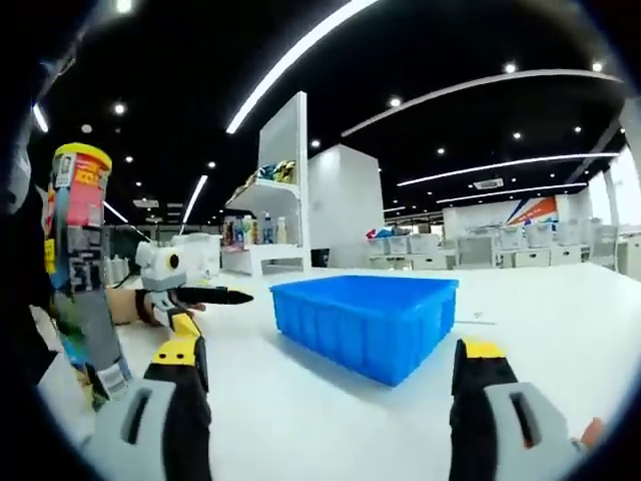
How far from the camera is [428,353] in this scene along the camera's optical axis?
0.192 meters

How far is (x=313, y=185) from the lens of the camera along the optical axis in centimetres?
337.5

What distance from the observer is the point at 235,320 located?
36.1 centimetres

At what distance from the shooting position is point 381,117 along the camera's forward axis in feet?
8.681

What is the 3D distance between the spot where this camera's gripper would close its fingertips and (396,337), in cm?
4.7

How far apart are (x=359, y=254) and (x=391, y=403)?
9.578 feet

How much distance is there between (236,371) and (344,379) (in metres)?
0.116

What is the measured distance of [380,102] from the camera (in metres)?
2.490

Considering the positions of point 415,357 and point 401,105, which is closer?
point 415,357

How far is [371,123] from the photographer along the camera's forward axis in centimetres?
285.9

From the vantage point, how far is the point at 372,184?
3.652m

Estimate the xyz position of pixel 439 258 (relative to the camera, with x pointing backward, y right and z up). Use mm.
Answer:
(-2123, 1200, -185)

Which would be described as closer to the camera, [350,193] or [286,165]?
[286,165]

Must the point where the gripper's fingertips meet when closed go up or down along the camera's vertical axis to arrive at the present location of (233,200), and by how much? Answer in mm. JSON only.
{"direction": "up", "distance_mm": 349}

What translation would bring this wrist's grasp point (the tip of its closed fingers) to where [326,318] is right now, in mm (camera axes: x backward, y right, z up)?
(-81, -16, -24)

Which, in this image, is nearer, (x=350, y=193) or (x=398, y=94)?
(x=398, y=94)

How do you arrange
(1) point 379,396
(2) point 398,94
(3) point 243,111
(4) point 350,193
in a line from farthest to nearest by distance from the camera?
(4) point 350,193 > (2) point 398,94 > (3) point 243,111 > (1) point 379,396

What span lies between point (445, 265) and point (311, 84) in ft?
8.947

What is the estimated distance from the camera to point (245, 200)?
1384mm

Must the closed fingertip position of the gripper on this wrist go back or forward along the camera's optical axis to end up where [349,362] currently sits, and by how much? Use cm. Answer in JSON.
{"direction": "forward", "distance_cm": 6.4}

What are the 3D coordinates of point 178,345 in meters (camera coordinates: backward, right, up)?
(-0.076, -0.077, -0.052)

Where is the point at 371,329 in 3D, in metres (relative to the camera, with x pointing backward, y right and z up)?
(-0.164, 0.034, -0.074)

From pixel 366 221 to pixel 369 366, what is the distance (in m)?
3.259

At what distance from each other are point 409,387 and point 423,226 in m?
6.238

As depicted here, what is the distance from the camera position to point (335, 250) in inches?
118.70

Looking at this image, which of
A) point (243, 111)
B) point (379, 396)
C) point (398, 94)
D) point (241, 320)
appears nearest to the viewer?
point (379, 396)

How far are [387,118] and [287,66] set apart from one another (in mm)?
2035
